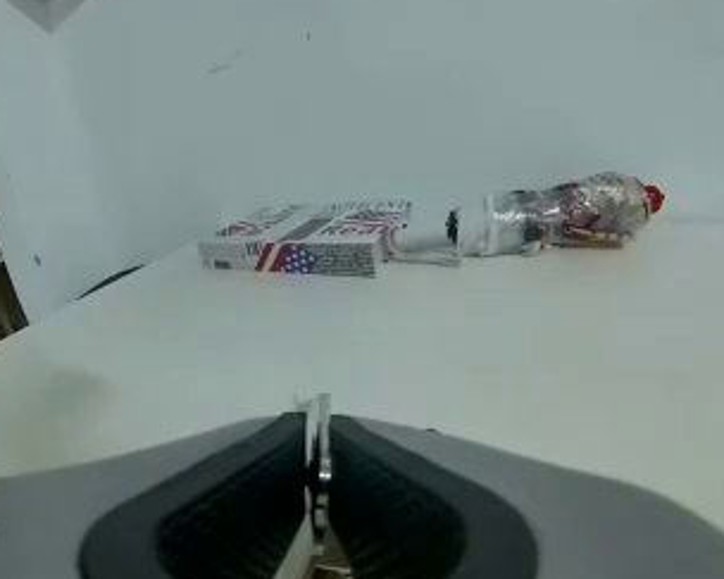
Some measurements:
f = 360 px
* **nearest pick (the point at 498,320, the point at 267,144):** point at 498,320
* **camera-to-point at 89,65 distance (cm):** 58.1
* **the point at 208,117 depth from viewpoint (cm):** 54.0
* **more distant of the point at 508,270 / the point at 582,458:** point at 508,270
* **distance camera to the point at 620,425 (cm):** 17.1
